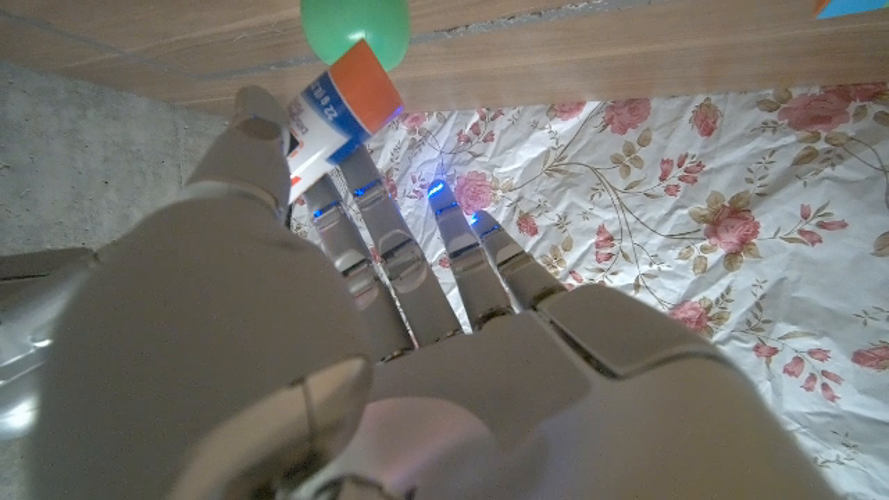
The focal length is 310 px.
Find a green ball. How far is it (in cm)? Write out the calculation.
Location: (341, 21)
Edges: (306, 35), (409, 35)
Size in pixels = 409 − 306 = 103 px
Actual size ≈ 6.4 cm
Distance from the camera = focal length × actual size ÷ size in pixels = 310 × 6.4 ÷ 103 = 19.3 cm
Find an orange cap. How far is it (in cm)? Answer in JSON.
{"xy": [353, 71], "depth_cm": 10.5}
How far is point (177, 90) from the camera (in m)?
0.55
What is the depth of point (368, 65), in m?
0.11
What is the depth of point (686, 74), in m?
0.37
